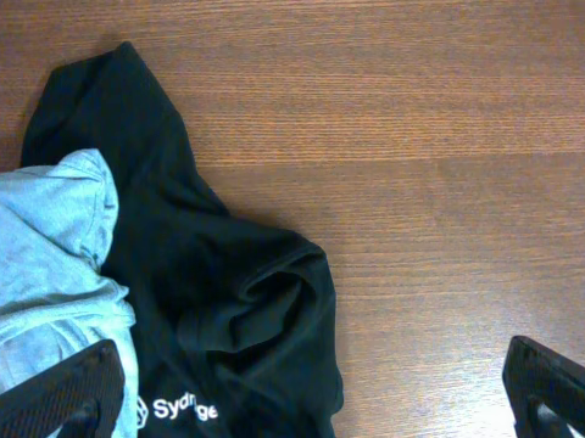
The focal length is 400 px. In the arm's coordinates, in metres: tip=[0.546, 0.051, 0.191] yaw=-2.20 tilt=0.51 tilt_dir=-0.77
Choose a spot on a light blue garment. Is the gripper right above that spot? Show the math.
Light blue garment: pixel (24, 303)
Going straight down, the gripper lands at: (295, 283)
Gap right in the picture ≈ -0.163 m
Gap up in the picture ≈ -0.011 m
Picture right, in the arm's axes = (cos(yaw), sin(yaw)) = (cos(-2.20), sin(-2.20)) = (-0.589, -0.808)
Picture up, in the arm's axes = (-sin(yaw), cos(yaw)) = (0.808, -0.589)
Move = gap right · picture right + gap up · picture up = -0.163 · (-0.589, -0.808) + (-0.011) · (0.808, -0.589) = (0.087, 0.138) m
New position = tip + move = (0.546, 0.051) + (0.087, 0.138) = (0.633, 0.189) m
Distance to move = √(0.087² + 0.138²) = 0.163 m
Lined up (within 0.02 m)? 0.163 ≥ 0.02, so no
